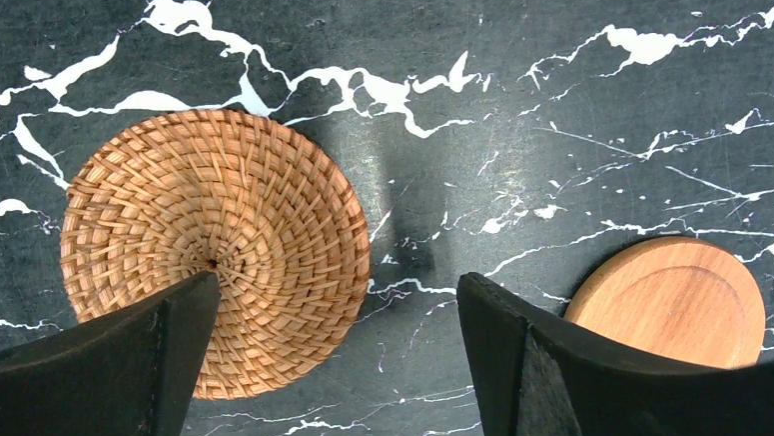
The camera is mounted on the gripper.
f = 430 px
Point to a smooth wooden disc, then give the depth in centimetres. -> (x=667, y=301), 17.4 centimeters
